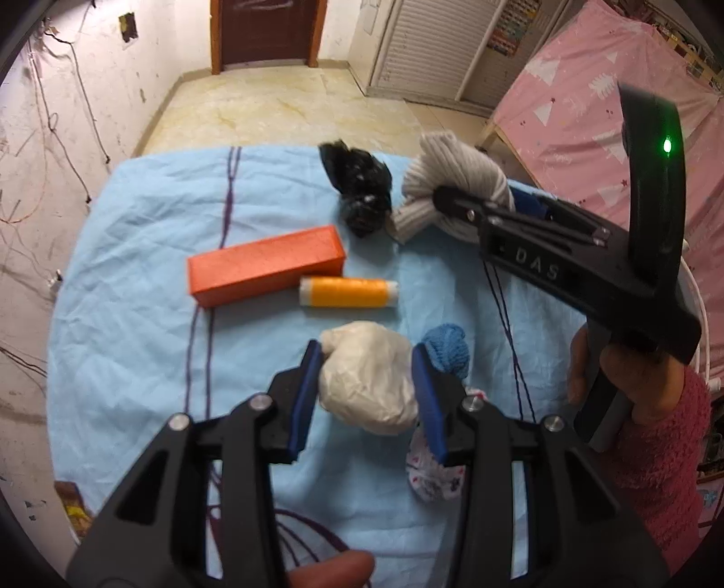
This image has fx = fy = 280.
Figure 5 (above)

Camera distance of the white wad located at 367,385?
0.098 metres
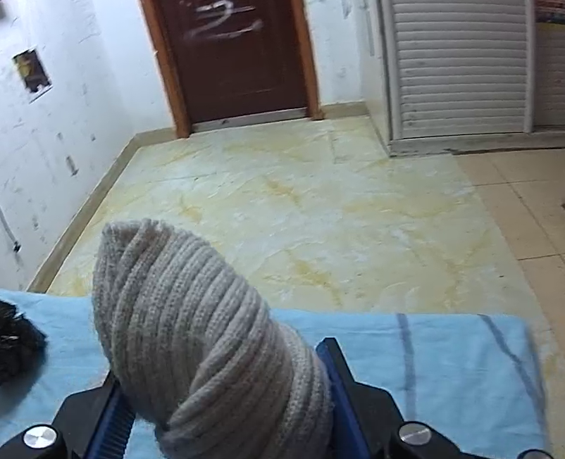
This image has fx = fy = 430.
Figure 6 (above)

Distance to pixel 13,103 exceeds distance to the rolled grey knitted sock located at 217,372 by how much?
1.330 metres
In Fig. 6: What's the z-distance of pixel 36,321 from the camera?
0.302 metres
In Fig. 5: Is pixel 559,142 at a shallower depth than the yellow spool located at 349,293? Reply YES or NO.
NO
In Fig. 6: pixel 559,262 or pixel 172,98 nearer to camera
Pixel 559,262
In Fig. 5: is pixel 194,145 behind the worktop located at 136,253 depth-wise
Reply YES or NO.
YES
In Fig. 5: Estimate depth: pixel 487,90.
1.779 metres
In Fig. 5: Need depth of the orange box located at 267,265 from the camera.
0.143 metres
